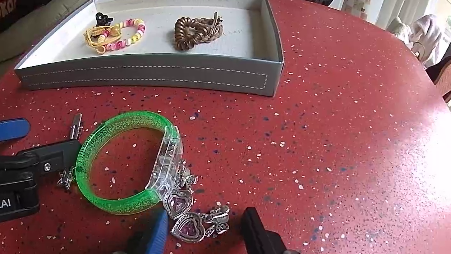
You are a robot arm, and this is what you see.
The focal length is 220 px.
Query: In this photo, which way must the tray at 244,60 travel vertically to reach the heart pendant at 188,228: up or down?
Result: down
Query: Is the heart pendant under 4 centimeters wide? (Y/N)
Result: Y
